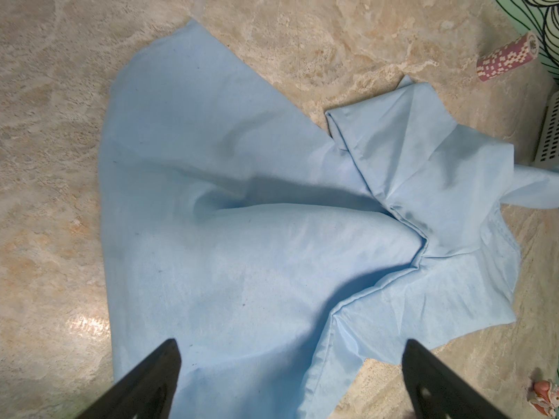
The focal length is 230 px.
Comparing how far the spot at [171, 118] and the spot at [537, 214] are from the camera, the nearer is the spot at [171, 118].
Comparing how far the spot at [546, 396] and the spot at [132, 76] are from the camera, the nearer is the spot at [132, 76].
Comparing how far the spot at [415, 257] and the spot at [90, 61] are from the camera, the nearer is the spot at [90, 61].
The estimated depth of the spot at [300, 56] from the camera is 27.5 centimetres.
